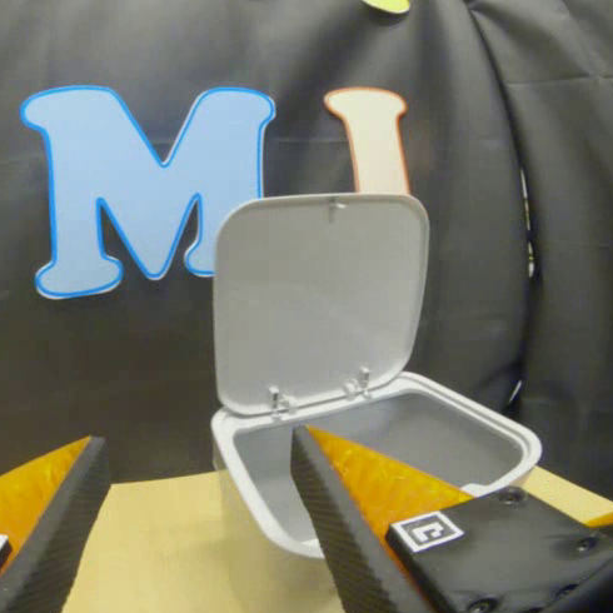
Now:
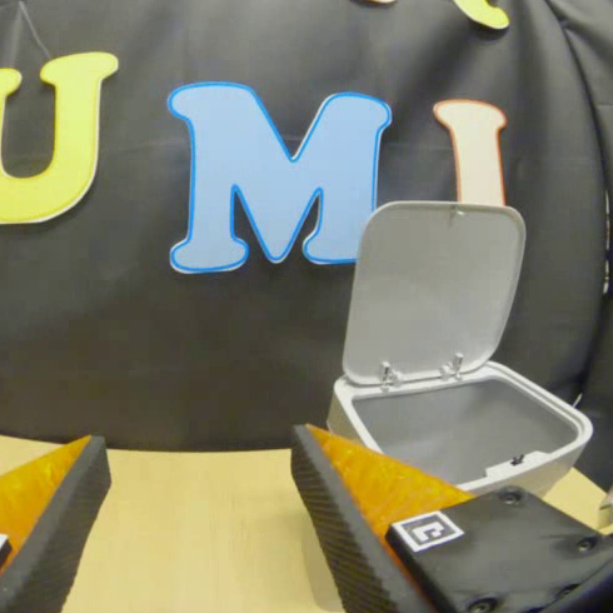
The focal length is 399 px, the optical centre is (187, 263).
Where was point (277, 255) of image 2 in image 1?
[155, 272]
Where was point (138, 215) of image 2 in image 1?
[2, 238]
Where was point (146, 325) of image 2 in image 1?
[23, 358]
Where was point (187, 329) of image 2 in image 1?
[65, 359]
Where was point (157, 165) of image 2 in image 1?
[19, 182]
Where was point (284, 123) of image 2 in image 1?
[153, 125]
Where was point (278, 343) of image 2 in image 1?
[168, 366]
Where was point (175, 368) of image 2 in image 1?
[61, 401]
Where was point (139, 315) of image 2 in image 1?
[13, 348]
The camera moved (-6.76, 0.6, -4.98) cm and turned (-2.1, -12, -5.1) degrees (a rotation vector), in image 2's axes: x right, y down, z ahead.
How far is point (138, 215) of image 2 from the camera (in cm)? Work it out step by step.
Same point in image 1: (2, 238)
Lens distortion: too large to triangulate
Estimated depth ≈ 59.6 cm
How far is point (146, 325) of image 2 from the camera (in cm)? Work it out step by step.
Same point in image 1: (23, 358)
Lens distortion: too large to triangulate
Estimated depth ≈ 60.6 cm
